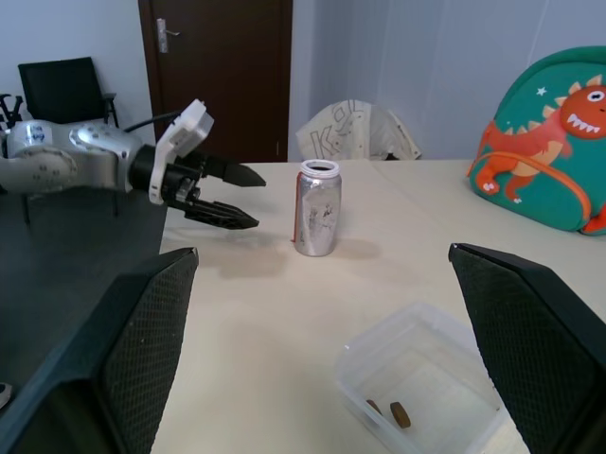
(1) distance from camera to the spot at pixel <550, 130>?
Solution: 57.5 cm
(2) distance from camera to the spot at pixel <263, 374>?
Solution: 29.6 cm
(3) distance from camera to the spot at pixel <138, 375>?
Solution: 6.5 cm
(4) distance from camera to the spot at pixel <435, 343>?
Solution: 33.6 cm
(5) distance from camera to the spot at pixel <150, 161>?
Solution: 38.2 cm
(6) distance from camera to the spot at pixel <176, 158>?
Solution: 39.5 cm
(7) Depth reading at the spot at pixel <38, 142>?
Solution: 34.0 cm
